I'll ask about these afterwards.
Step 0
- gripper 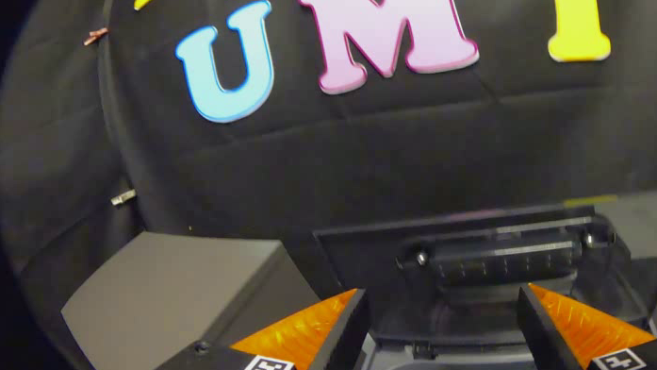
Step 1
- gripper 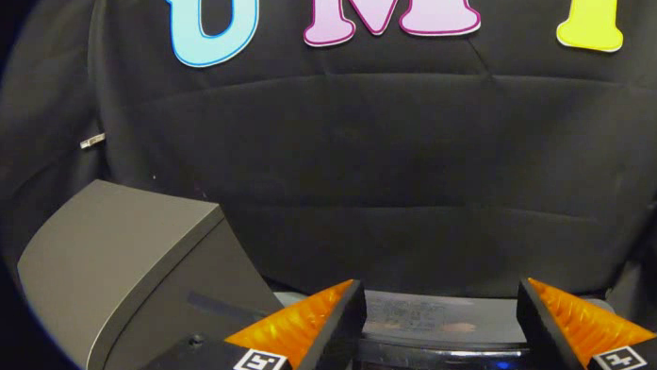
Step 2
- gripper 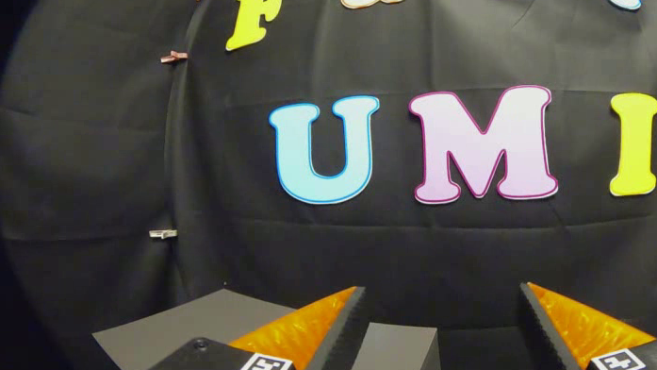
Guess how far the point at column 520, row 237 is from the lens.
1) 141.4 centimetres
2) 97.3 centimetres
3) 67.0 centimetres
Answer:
3
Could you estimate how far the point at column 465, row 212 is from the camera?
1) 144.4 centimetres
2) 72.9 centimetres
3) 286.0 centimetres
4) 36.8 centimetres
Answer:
2
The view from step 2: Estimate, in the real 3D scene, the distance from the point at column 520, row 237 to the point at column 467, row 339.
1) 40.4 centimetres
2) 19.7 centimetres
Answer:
1
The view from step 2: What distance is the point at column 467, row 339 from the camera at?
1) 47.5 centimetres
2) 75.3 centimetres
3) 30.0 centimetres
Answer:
2
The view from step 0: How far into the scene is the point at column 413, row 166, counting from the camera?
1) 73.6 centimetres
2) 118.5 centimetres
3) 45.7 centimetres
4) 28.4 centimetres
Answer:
1
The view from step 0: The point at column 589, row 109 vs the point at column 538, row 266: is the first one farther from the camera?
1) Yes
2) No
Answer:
1
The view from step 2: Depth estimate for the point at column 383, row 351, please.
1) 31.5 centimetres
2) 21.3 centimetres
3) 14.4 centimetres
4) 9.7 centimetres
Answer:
1
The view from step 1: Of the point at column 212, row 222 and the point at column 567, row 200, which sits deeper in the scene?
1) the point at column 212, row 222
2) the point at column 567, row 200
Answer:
2
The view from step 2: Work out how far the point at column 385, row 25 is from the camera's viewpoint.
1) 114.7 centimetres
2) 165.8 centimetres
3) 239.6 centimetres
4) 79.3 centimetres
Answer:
4
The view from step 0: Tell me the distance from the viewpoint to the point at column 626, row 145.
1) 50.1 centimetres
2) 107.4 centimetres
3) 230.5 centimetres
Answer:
1
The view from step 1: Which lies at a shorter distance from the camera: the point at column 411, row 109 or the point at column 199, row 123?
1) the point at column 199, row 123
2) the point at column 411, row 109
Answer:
2
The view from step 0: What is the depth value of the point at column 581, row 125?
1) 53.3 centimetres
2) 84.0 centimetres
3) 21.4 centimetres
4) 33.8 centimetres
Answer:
1
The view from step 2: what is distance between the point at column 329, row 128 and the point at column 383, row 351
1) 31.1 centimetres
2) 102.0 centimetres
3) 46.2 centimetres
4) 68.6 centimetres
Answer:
4
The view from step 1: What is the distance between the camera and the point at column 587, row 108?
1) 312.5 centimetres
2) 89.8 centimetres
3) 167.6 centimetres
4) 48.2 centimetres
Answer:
4
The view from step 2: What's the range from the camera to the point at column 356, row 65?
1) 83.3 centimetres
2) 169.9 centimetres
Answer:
1
